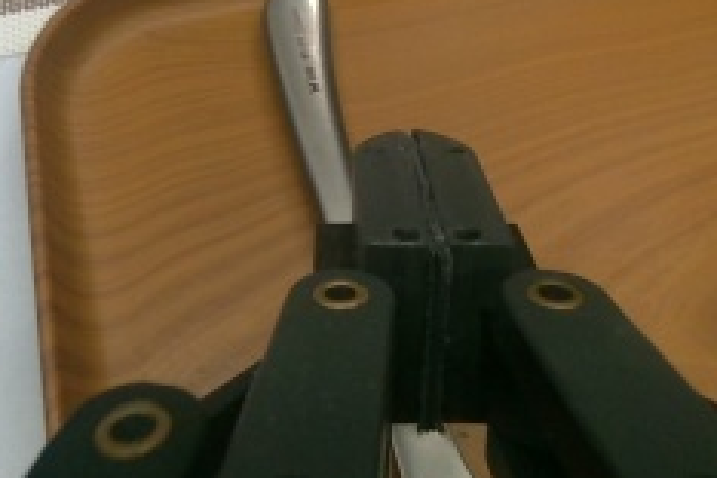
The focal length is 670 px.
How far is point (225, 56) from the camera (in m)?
0.17
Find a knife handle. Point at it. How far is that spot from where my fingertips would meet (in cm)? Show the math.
Where the fingertips would meet: pixel (398, 192), depth: about 11.4 cm
Knife handle: pixel (304, 65), depth: about 16.1 cm
Forward = object depth - fingertip depth = 16.1 - 11.4 = 4.7 cm
Right of the fingertips: about -1.9 cm
Down from the fingertips: about -2.7 cm
Total distance = sqrt(forward^2 + right^2 + down^2) = sqrt(4.7^2 + (-1.9)^2 + (-2.7)^2) = 5.7 cm
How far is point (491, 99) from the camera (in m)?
0.17
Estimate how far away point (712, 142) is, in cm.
16.6
